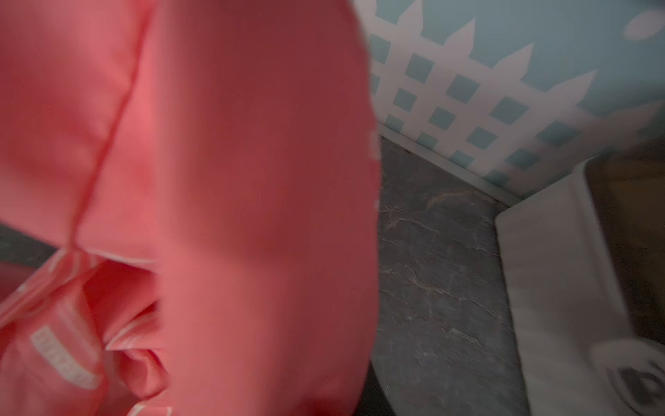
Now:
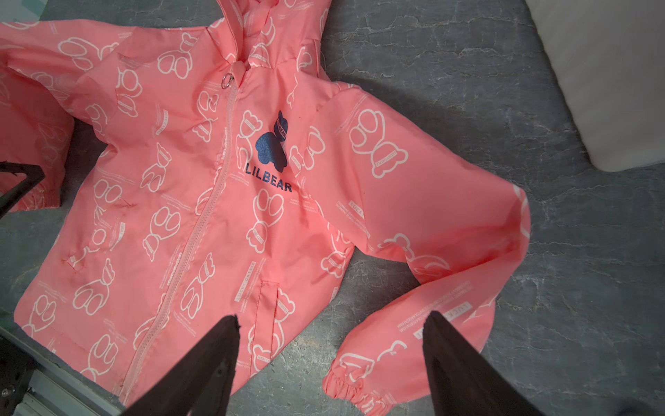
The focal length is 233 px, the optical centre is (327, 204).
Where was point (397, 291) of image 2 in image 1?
out of view
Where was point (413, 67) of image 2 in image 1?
[403, 328]
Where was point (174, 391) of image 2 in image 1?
on the gripper
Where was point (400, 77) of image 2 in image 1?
[390, 335]
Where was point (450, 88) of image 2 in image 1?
[434, 370]
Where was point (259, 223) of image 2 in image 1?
out of view
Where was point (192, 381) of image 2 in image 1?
on the gripper
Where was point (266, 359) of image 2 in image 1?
out of view
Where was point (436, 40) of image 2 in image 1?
[429, 306]
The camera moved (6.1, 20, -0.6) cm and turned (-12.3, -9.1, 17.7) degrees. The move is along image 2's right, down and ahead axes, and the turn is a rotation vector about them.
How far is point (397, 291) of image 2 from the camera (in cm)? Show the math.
Match in image 1: out of view, so can't triangulate
Depth by eye ≈ 25.1 cm
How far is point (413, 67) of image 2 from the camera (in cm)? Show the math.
Match in image 1: (403, 328)
Lens distortion: small, but non-square pixels can throw off triangulation
Depth by eye ≈ 29.2 cm
